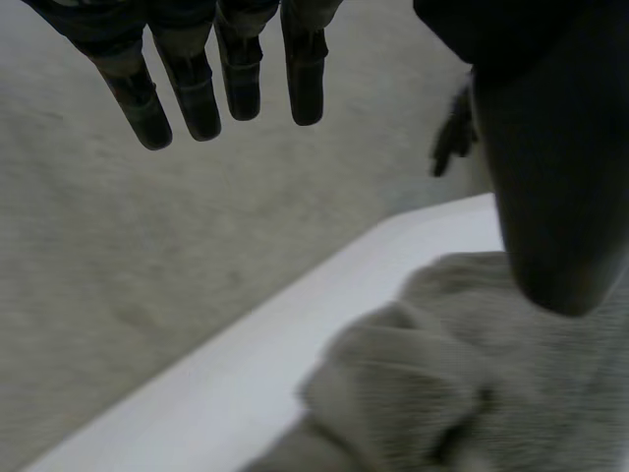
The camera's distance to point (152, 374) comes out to 61 cm.
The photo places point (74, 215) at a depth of 57 cm.
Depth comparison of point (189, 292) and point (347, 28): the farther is point (347, 28).
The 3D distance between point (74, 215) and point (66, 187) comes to 4 cm.
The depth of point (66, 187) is 57 cm.
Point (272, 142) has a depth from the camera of 80 cm.
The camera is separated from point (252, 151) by 77 cm.
